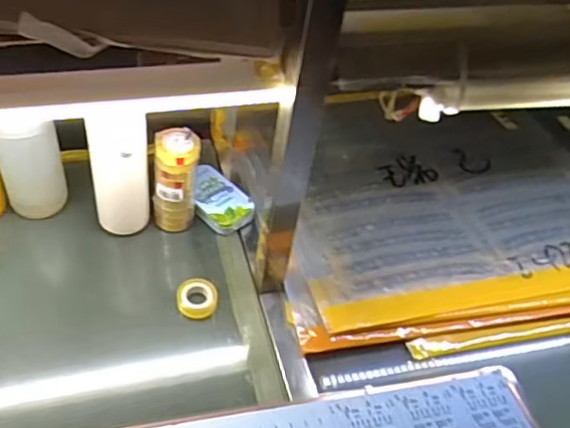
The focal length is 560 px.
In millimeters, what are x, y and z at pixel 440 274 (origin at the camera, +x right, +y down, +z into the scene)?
(189, 74, 720)

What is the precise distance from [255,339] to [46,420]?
0.233m

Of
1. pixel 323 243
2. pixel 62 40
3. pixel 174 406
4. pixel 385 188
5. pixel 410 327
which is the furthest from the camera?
pixel 385 188

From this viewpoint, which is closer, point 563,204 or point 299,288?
point 299,288

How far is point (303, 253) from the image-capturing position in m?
0.710

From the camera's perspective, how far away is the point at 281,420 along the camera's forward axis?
1.882 ft

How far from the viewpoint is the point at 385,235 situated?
73.0 cm

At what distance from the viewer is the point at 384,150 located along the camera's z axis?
0.862 m

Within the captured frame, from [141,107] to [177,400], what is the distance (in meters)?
0.311

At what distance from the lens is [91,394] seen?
0.561 metres

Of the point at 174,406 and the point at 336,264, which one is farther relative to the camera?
the point at 336,264

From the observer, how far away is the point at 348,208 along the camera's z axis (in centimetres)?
77.2

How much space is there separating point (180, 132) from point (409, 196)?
1.112ft

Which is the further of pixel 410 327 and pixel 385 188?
pixel 385 188

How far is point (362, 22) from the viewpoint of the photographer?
526 millimetres

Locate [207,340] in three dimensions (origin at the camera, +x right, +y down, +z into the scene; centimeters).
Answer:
(-8.7, 14.0, 62.0)

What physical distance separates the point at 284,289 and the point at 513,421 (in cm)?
27.2

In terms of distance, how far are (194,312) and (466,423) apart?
1.005 feet

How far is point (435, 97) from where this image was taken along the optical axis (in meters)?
0.503

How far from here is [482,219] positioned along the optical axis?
784 mm

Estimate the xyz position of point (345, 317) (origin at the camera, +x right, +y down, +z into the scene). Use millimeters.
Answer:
(67, 117, 648)

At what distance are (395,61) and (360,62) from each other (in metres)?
0.031

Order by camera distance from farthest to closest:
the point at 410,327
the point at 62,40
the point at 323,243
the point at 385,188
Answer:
the point at 385,188, the point at 323,243, the point at 410,327, the point at 62,40
